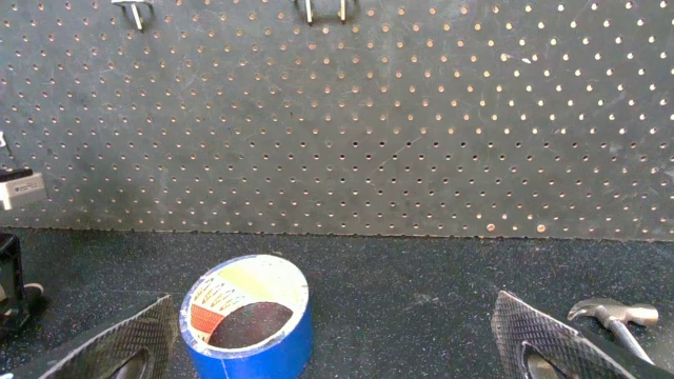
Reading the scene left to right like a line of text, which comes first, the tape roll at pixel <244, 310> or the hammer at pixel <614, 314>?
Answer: the tape roll
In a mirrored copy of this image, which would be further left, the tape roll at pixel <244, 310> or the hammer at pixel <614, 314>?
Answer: the hammer
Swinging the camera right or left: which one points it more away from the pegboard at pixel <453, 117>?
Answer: left
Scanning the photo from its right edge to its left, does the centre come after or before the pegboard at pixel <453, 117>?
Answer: after
